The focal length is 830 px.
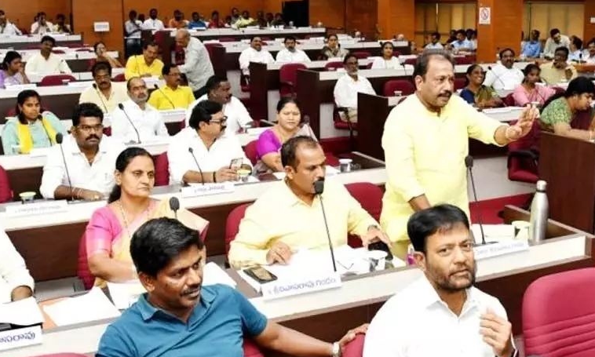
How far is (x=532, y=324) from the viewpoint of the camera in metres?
2.68

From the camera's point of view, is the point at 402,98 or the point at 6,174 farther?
the point at 402,98

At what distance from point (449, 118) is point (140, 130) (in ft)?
11.8

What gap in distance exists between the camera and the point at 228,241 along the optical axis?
12.6 feet

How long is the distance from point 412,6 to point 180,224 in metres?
15.7

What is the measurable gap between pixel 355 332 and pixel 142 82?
4.62 metres

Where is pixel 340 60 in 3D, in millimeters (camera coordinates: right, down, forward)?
(612, -1681, 11932)

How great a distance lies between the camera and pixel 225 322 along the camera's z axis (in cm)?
240

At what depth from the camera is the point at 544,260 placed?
10.3ft

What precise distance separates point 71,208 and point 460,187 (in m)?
1.92

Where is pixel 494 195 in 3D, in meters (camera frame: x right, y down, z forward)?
(1.74, 0.15, 7.25)

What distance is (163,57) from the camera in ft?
51.9

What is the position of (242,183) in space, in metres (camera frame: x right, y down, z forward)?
(-0.30, 0.03, 4.61)

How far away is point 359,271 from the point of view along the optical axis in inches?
120

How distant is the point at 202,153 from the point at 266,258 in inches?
78.7

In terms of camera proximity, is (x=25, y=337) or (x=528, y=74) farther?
(x=528, y=74)

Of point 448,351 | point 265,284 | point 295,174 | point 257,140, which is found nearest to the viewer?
point 448,351

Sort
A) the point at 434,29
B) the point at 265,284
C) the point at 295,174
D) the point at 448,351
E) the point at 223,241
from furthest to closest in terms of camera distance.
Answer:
1. the point at 434,29
2. the point at 223,241
3. the point at 295,174
4. the point at 265,284
5. the point at 448,351

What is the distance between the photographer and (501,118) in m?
7.20

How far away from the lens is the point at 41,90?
8443mm

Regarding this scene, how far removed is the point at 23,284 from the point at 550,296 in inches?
78.6

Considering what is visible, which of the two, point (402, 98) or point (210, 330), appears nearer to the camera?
point (210, 330)

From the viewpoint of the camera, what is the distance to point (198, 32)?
1710 centimetres
